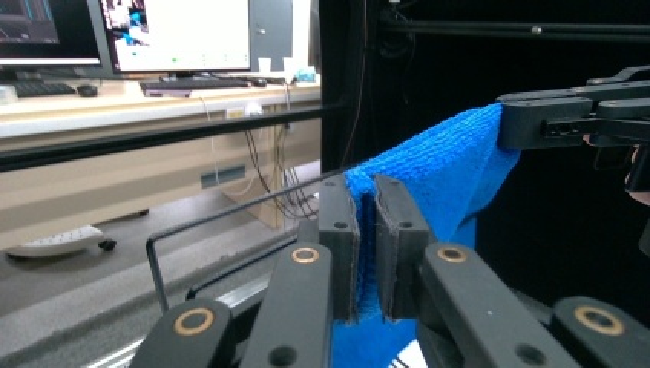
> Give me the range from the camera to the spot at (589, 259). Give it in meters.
1.065
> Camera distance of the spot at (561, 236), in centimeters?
111.0
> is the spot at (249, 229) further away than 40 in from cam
yes
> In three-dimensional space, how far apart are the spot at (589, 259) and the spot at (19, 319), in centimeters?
196.3
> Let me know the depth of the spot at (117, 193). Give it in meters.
1.206
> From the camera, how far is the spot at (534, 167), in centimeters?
111.6
